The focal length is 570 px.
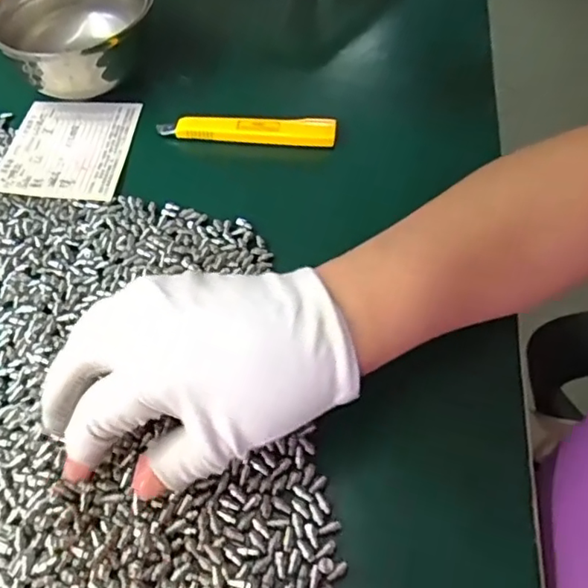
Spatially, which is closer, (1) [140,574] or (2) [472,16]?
(1) [140,574]

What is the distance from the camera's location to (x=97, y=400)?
0.755 ft

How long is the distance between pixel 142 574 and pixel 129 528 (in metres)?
0.019

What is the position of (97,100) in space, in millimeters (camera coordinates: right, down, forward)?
(-157, -154, 428)

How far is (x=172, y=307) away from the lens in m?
0.238

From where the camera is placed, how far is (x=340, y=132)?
407mm

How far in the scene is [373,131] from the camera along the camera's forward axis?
40.8 centimetres

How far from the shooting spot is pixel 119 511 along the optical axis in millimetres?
256

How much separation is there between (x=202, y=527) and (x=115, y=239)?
0.591 ft

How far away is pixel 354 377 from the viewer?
24.5 cm

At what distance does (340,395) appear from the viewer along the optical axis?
0.245 metres

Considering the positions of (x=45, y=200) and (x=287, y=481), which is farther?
(x=45, y=200)

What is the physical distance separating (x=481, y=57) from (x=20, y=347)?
1.262ft

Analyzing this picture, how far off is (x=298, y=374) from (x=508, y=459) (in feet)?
0.411

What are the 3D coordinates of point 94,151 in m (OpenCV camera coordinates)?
(-0.146, -0.104, 0.394)

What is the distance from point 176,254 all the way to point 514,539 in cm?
22.2

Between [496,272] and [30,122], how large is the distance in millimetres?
343

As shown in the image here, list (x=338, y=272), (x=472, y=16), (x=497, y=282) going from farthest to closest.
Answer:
(x=472, y=16) → (x=497, y=282) → (x=338, y=272)

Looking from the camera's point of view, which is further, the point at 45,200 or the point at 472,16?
the point at 472,16

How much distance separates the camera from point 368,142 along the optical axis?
1.332ft

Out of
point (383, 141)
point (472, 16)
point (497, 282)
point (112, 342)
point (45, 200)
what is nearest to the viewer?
point (112, 342)

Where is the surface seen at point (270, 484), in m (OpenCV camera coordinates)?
(-0.013, 0.087, 0.273)

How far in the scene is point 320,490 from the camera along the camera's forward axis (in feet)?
0.894
